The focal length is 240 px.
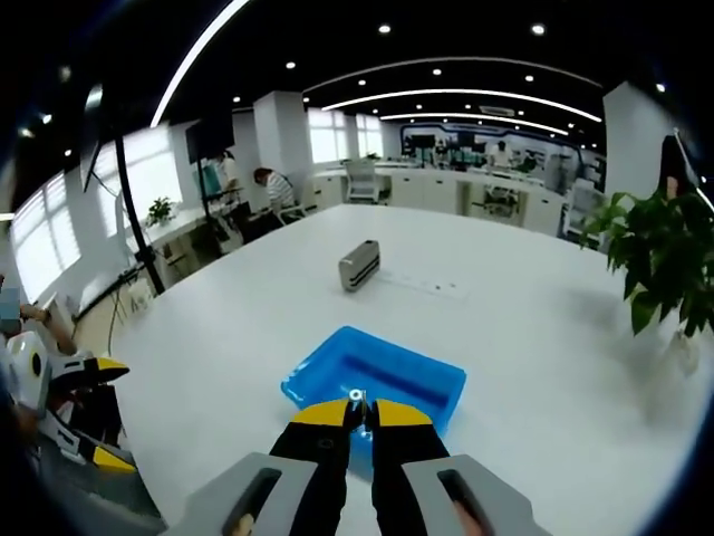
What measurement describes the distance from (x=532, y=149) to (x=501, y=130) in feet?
2.797

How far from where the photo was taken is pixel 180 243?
7.164ft

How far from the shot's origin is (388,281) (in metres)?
0.489

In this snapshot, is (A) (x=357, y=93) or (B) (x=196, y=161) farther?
(A) (x=357, y=93)

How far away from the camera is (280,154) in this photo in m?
3.366

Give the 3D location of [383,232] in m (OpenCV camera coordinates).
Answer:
(0.074, -0.170, 0.748)

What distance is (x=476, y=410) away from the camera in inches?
8.98

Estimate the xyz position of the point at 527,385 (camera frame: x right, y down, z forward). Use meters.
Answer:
(0.224, 0.135, 0.238)

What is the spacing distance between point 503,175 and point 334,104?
402.2 centimetres

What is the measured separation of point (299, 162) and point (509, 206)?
3.924 m

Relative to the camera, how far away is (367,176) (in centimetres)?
270.8

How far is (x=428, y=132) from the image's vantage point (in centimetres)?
503.9

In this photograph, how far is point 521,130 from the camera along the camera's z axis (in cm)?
354.6

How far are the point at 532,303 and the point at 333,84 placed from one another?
4.852 metres

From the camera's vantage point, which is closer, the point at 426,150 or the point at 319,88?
the point at 319,88

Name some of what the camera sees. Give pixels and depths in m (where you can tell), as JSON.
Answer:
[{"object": "blue container", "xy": [375, 375], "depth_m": 0.290}, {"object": "held washer", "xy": [357, 393]}]

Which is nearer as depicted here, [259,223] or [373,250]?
[373,250]

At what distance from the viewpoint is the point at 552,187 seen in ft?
6.425
